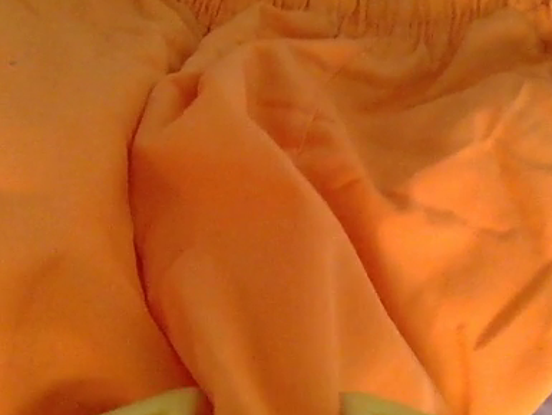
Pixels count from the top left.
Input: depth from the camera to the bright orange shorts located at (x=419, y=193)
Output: ~5.9in
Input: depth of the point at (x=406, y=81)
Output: ~7.4in
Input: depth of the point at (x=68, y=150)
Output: ~4.8in
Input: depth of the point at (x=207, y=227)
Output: ~4.4in
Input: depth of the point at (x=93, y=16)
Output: ~6.4in
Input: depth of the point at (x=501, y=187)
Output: ~6.1in
